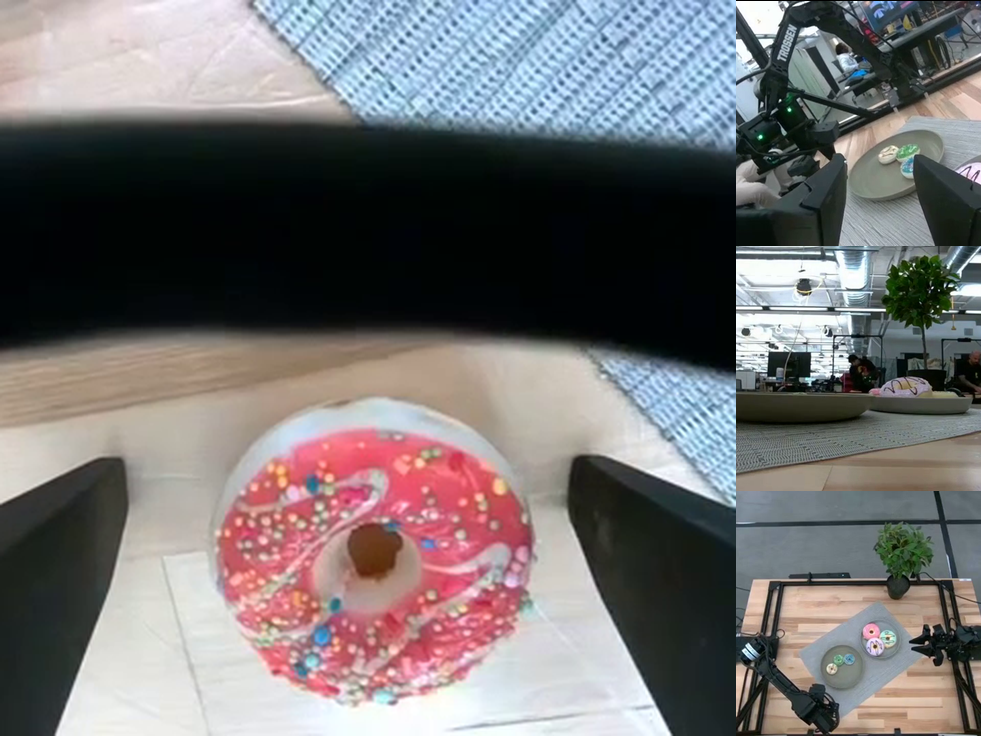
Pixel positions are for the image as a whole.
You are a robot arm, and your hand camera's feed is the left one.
I'm teleoperating. How do I nudge the gripper in its own frame to get to the red donut at x=372, y=553? I need it in mm. Just the number. Count right and down and forward as positive. -> 3, 9, -5
